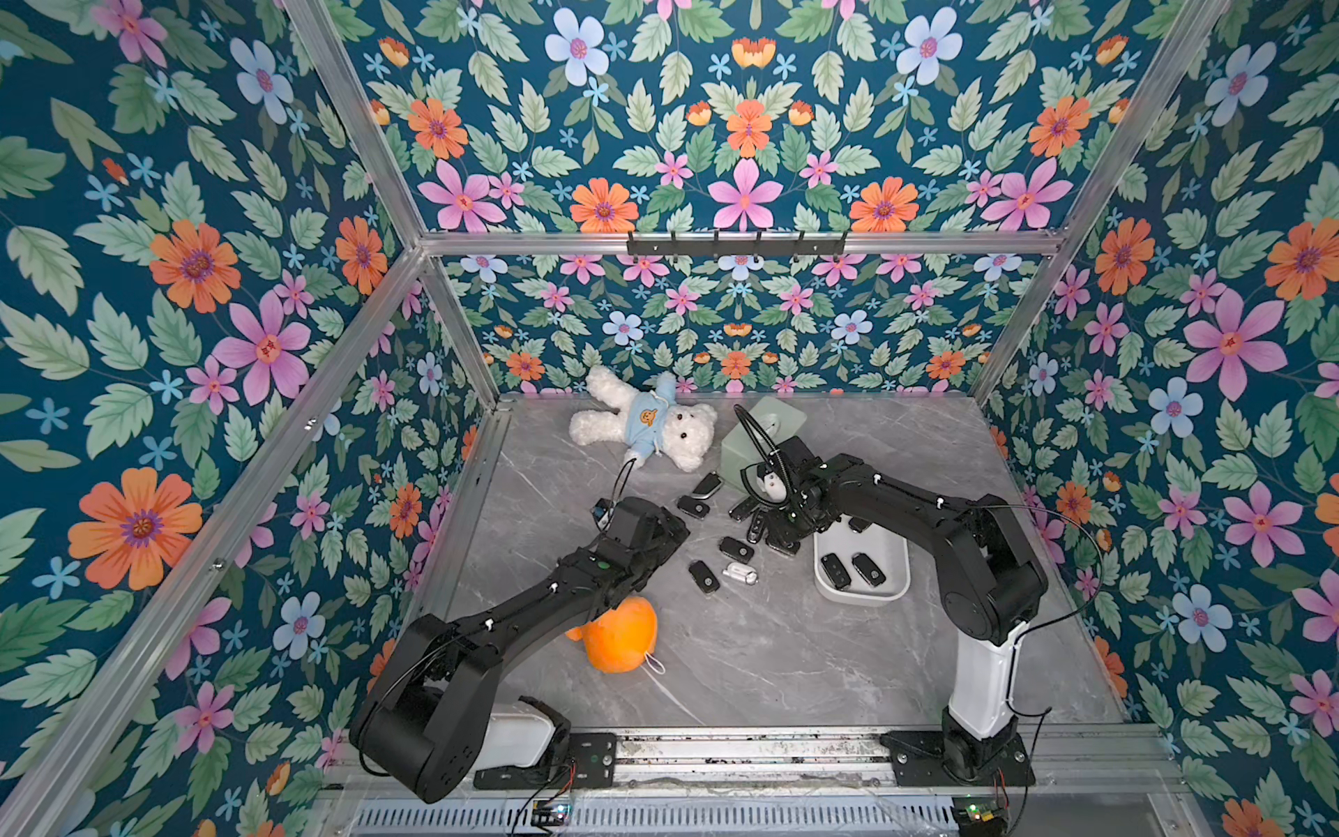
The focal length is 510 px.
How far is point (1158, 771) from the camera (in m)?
0.74
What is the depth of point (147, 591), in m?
0.52
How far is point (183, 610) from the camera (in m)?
0.52
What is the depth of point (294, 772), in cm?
69.3
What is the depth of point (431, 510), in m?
1.04
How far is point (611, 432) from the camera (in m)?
1.09
